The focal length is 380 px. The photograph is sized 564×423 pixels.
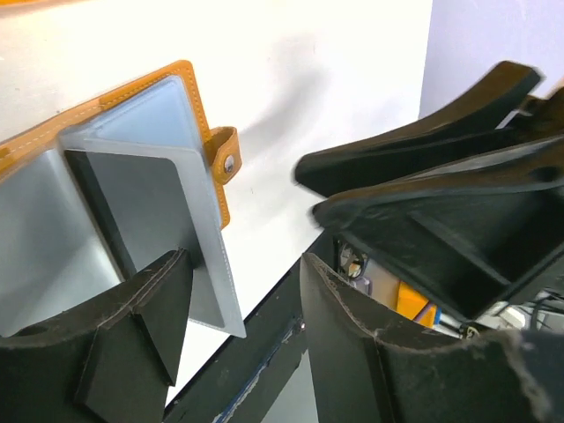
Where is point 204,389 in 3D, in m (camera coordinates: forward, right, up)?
(0.275, -0.057, -0.131)

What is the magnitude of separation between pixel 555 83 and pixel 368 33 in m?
0.369

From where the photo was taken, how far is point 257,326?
0.326 m

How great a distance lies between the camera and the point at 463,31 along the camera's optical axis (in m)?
0.611

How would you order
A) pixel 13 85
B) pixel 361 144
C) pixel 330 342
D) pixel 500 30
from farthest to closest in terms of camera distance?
pixel 500 30 → pixel 361 144 → pixel 13 85 → pixel 330 342

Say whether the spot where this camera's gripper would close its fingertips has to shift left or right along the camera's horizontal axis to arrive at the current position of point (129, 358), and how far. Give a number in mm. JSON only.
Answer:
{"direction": "left", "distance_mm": 17}

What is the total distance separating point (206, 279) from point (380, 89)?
15.53 inches

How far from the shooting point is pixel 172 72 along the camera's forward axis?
18.4cm

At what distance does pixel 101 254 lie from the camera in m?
0.167

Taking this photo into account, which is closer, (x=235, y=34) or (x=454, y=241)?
(x=454, y=241)

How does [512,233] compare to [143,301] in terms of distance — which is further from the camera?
[512,233]

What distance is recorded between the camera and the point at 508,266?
158 mm

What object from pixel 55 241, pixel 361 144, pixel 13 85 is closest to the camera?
pixel 13 85

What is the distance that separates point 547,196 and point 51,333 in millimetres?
164

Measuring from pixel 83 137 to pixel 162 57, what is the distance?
0.061 m

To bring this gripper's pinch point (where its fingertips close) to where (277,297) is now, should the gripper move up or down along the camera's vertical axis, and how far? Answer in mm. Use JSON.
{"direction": "down", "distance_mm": 59}

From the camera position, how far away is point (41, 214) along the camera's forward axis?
0.140 m

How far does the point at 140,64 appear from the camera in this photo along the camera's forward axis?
0.550 ft

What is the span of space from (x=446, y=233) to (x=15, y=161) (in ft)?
0.527

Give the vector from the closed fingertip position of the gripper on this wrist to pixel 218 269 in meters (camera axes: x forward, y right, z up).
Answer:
(-0.008, -0.009, -0.003)

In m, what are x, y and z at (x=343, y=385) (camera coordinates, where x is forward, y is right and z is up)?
(0.072, 0.011, -0.032)

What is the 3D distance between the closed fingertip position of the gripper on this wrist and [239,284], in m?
0.142

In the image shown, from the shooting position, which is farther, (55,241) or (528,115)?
(528,115)

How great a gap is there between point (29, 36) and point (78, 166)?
4.7 centimetres

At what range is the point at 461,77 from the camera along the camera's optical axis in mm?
643

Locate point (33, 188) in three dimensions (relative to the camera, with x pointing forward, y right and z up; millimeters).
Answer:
(136, -93, 9)

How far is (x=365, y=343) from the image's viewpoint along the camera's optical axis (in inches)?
2.48
